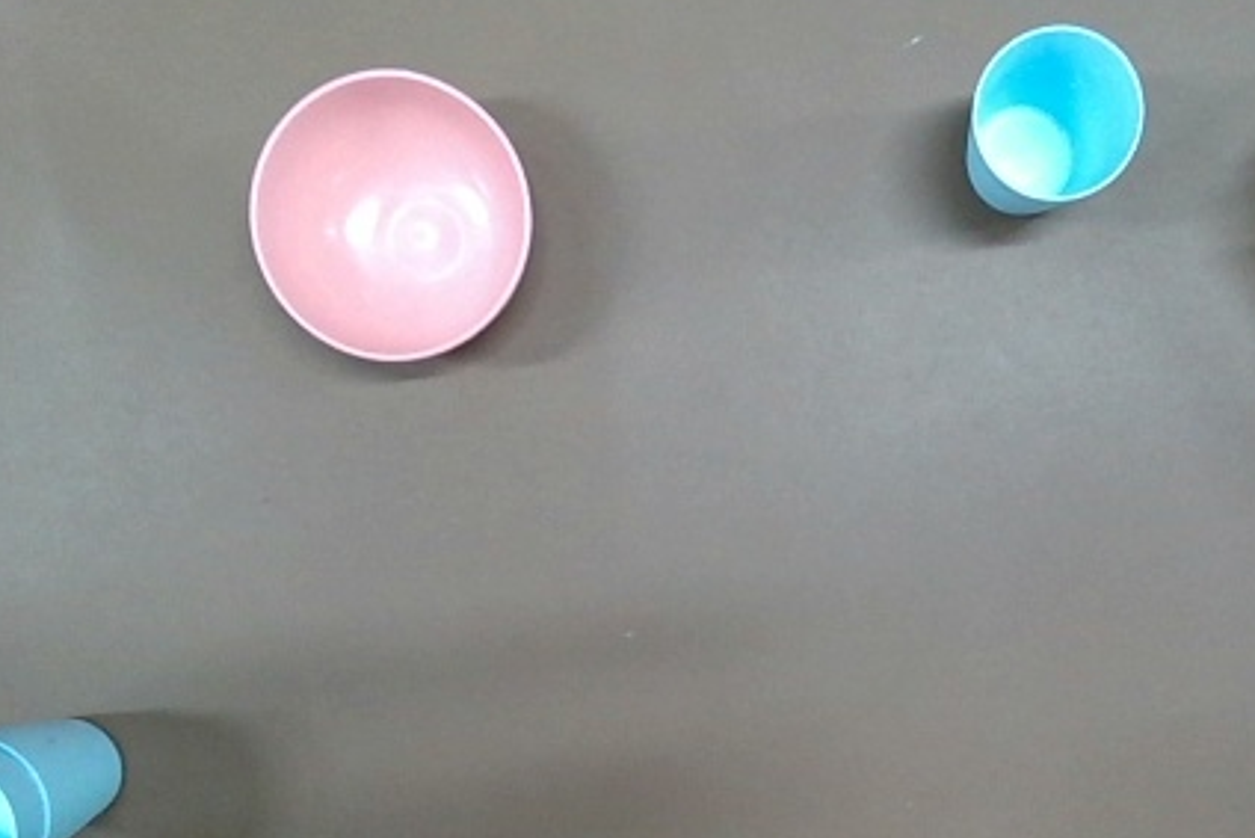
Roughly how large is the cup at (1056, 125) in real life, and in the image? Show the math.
Physical span ≈ 8.6 cm
Edge pixels: (1056, 25), (1056, 205)
Apparent span = 205 - 25 = 180 px
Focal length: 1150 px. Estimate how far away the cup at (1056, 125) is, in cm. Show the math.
Distance = focal length · physical span / apparent span = 1150 · 8.6 / 180 = 54.9 cm
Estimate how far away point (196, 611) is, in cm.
61.6
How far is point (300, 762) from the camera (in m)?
0.625
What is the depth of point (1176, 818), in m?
0.625
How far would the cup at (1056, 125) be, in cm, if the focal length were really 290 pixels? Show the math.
Distance = focal length · physical span / apparent span = 290 · 8.6 / 180 = 13.9 cm
